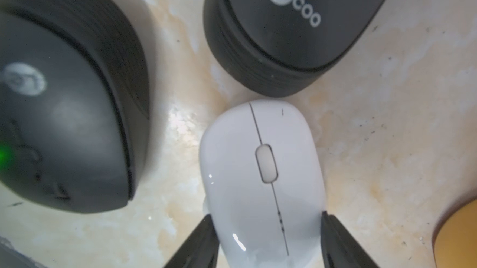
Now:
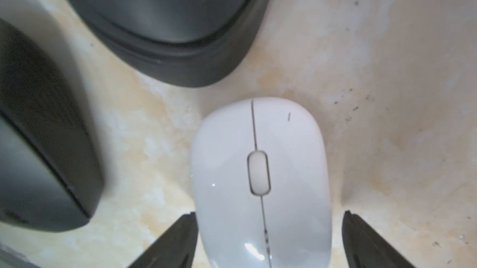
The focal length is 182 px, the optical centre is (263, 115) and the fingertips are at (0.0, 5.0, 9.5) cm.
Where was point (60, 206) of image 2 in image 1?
[115, 185]
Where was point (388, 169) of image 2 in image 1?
[384, 181]
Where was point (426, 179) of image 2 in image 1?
[407, 191]
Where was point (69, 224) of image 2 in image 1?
[103, 206]
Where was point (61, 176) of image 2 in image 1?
[130, 156]
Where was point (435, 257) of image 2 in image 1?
[401, 254]
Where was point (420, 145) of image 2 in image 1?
[408, 165]
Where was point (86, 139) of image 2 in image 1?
[147, 123]
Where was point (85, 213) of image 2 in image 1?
[129, 195]
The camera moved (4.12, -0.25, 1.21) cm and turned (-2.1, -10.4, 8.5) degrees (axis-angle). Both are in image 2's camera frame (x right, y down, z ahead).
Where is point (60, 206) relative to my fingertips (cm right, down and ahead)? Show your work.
In image 1: (115, 185)
Lens distortion: small
With the camera's turn undone = (115, 185) rotated by (2.1, 10.4, -8.5) degrees = (174, 186)
Shift in x = 174 - 60 = 114 px
Pixels from centre = 174 - 263 = -89 px
Depth = (focal length * move right - pixels from centre * move ahead) / shift = (182 * 4.12 - (-89) * 1.21) / 114 = (749.84 - (-107.69)) / 114 = 857.53 / 114 = 7.5 cm
Right of the camera ~ -8.4 cm
Down from the camera ~ 3.5 cm
Offset = (right, down, depth) - fingertips = (-8.4, 3.5, 7.5) - (0.0, 5.0, 9.5) = (-8.4, -1.5, -2.0) cm
Would closing now pinch that exact spot? no
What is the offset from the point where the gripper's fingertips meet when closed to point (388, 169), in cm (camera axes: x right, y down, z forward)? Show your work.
In image 1: (384, 181)
Lens distortion: small
With the camera's turn undone = (384, 181) rotated by (2.1, 10.4, -8.5) degrees = (447, 160)
Shift in x = 447 - 388 = 59 px
Pixels from centre = 447 - 263 = 184 px
Depth = (focal length * move right - pixels from centre * move ahead) / shift = (182 * 4.12 - 184 * 1.21) / 59 = (749.84 - 222.64) / 59 = 527.2 / 59 = 8.9 cm
Right of the camera ~ 6.1 cm
Down from the camera ~ 2.5 cm
Offset = (right, down, depth) - fingertips = (6.1, 2.5, 8.9) - (0.0, 5.0, 9.5) = (6.1, -2.5, -0.6) cm
Would closing now pinch that exact spot? no
